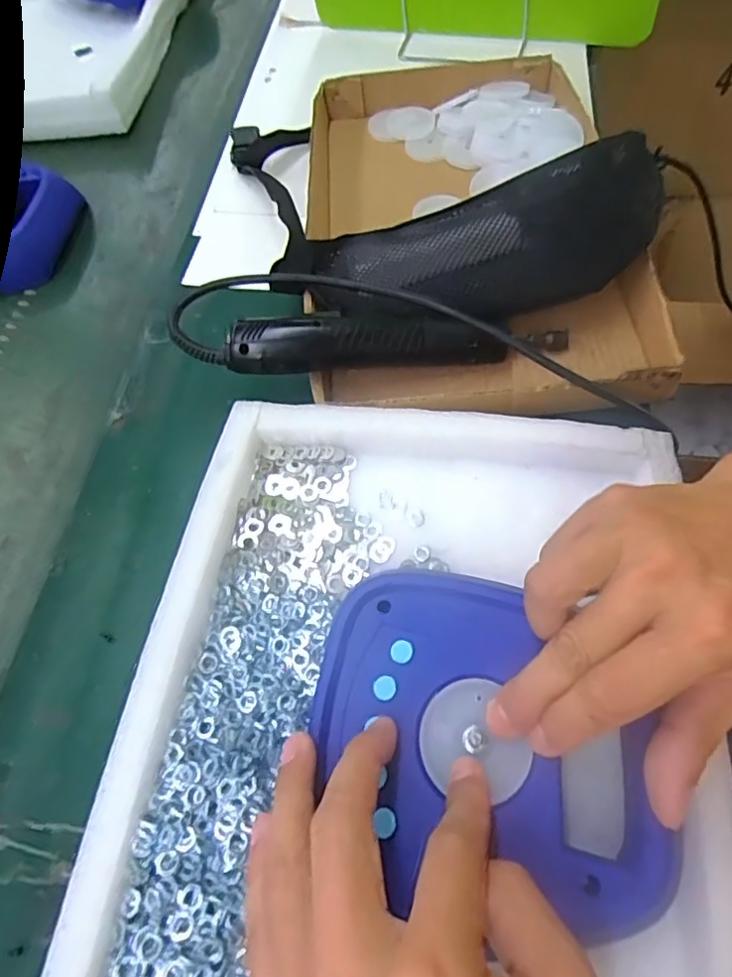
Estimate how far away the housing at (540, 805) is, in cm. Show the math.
Opposite edges: (307, 724), (655, 721)
Real size ≈ 17.3 cm
Size in the image = √((655 - 307)² + (724 - 721)²) = 348 px
Focal length ≈ 570 px
Depth = focal length × real size / size in the image = 570 × 17.3 / 348 = 28.3 cm
